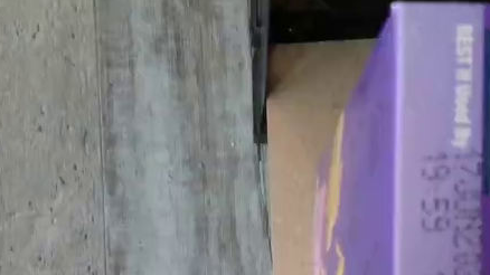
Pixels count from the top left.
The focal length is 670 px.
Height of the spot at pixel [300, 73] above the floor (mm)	75
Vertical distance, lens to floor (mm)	371
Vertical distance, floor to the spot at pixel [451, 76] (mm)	274
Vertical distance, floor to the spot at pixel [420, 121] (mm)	273
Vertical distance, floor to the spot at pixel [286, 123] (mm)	74
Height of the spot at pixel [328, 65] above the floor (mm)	75
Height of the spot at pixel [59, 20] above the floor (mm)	0
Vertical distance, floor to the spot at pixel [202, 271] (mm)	0
